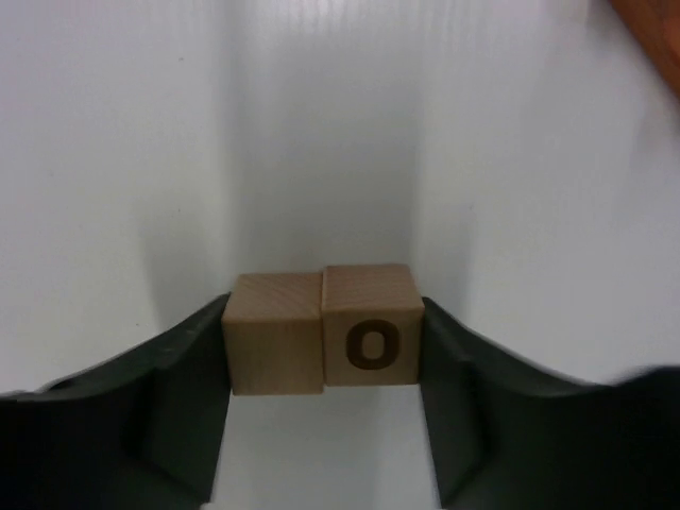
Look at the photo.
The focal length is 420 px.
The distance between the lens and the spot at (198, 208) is 13.7 centimetres.
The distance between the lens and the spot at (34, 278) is 14.5 centimetres.
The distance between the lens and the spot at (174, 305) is 15.1 centimetres.
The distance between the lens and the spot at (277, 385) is 13.0 centimetres.
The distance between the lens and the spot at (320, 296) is 13.2 centimetres.
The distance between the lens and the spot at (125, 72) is 11.9 centimetres.
